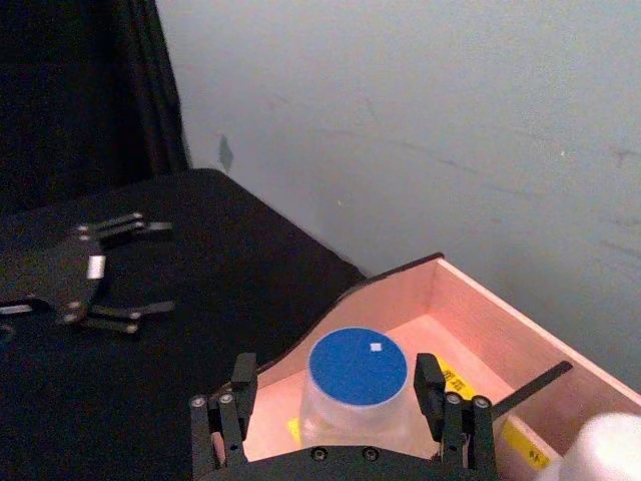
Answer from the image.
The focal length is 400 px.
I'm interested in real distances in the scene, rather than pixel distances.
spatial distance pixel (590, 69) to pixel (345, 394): 24 centimetres
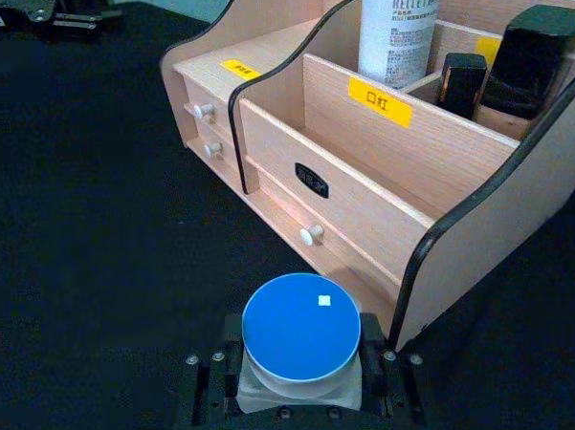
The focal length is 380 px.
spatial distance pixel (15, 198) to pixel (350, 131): 31 centimetres
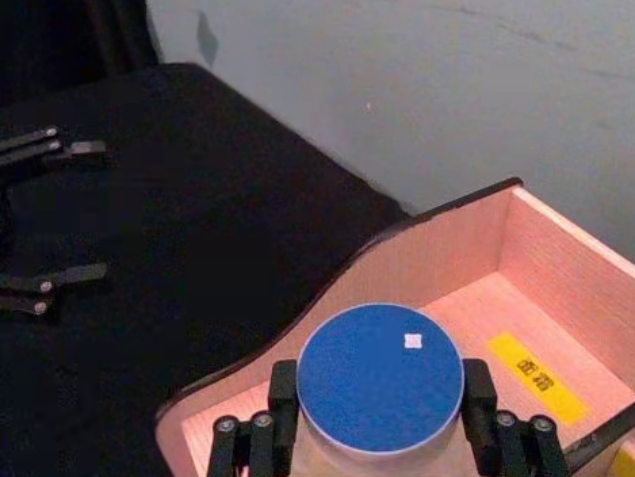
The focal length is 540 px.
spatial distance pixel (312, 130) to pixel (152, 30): 47 centimetres
